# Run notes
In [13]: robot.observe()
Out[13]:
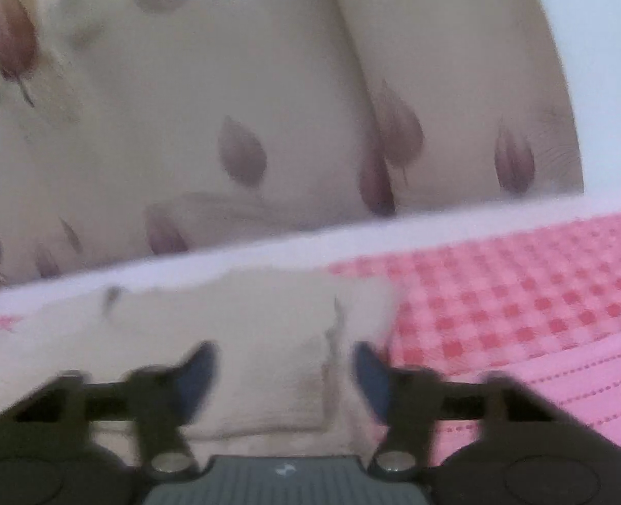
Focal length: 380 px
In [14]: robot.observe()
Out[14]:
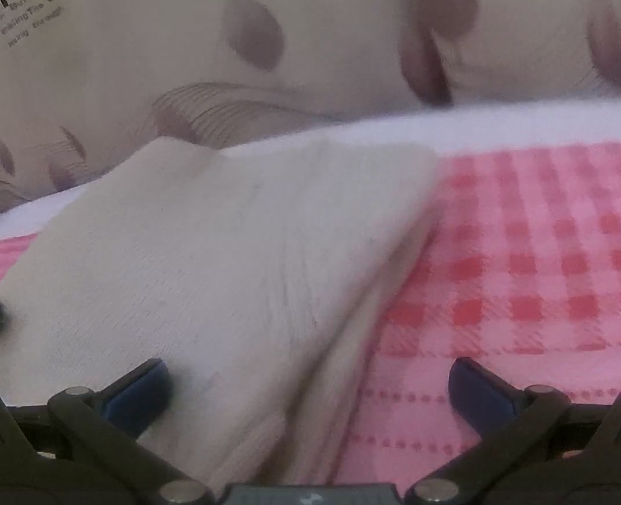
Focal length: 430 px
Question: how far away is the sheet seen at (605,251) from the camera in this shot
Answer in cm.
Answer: 17 cm

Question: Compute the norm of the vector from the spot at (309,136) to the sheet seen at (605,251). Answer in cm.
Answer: 27 cm

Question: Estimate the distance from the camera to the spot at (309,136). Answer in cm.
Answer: 38 cm

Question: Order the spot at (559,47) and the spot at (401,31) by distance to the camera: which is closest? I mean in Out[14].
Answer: The spot at (559,47)

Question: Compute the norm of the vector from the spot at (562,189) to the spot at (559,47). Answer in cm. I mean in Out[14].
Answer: 14 cm

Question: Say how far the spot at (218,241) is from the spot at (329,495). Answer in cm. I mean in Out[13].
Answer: 44 cm

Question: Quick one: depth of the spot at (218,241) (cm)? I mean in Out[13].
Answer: 47 cm

